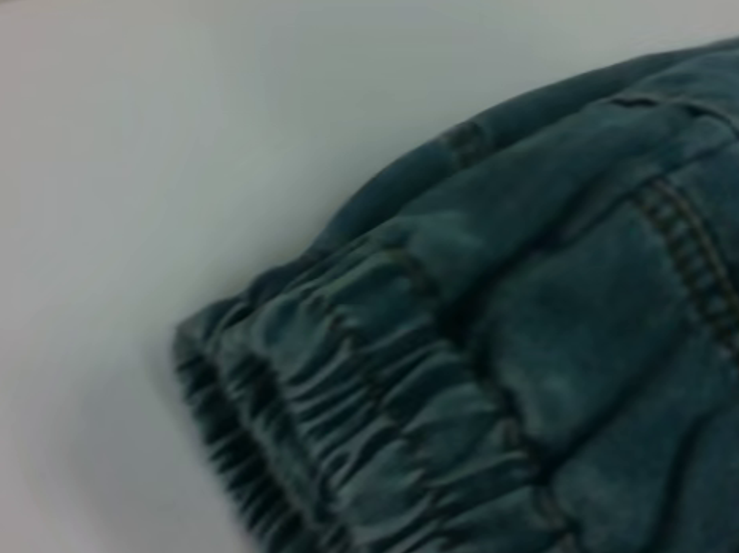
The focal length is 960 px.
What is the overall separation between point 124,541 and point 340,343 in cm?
6.8

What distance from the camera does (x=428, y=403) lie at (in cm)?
21.3

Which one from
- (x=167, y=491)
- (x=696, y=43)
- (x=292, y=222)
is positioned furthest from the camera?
(x=696, y=43)

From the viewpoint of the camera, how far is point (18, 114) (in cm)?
28.3

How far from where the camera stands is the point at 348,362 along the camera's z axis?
0.21m

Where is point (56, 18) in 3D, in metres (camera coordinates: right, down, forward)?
(-0.099, -0.082, 0.306)

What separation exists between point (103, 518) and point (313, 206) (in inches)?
4.20

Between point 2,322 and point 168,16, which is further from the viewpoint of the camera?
point 168,16

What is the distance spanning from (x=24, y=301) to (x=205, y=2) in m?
0.12

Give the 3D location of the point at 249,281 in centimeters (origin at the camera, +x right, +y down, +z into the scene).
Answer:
(-3.3, 0.1, 26.3)

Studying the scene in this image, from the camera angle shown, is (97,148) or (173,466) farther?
(97,148)

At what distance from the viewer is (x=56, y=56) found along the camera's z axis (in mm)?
297

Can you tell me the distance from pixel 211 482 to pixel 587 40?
0.20m

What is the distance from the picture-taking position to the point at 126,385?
0.790 ft

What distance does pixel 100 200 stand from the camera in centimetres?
27.0

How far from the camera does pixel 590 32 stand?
1.103 feet

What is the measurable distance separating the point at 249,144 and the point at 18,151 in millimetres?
67

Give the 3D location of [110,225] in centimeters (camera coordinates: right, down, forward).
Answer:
(-7.2, -1.4, 26.6)

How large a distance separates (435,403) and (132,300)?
3.56 inches

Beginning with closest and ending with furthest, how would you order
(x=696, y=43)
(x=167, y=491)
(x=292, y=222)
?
(x=167, y=491)
(x=292, y=222)
(x=696, y=43)

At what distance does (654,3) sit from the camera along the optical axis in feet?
1.14

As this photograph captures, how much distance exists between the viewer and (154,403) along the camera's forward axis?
0.24 m

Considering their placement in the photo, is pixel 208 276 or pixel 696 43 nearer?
pixel 208 276
